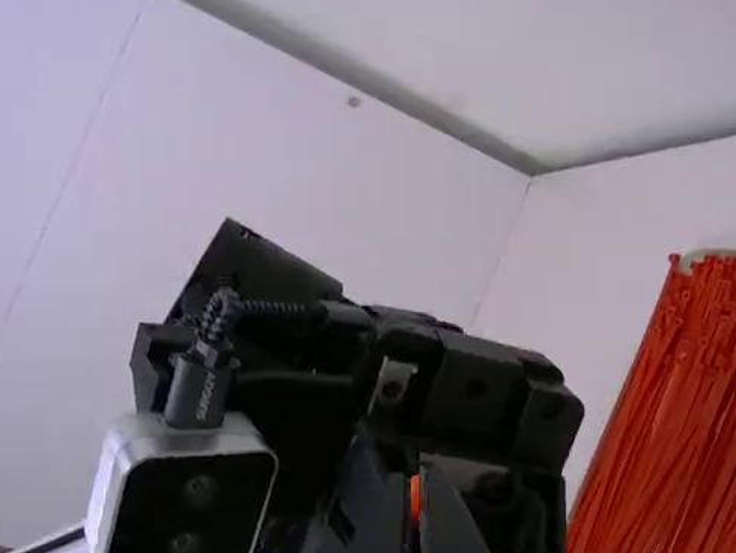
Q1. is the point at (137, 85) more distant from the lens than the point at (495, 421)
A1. Yes

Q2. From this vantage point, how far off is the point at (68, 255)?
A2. Depth: 31.8 inches.

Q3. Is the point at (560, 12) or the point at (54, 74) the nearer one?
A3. The point at (560, 12) is closest.

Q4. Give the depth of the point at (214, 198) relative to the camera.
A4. Roughly 33.1 inches from the viewpoint.

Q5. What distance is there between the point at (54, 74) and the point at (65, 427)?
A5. Straight line: 18.3 inches.

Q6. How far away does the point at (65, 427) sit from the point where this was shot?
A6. Its depth is about 32.3 inches.

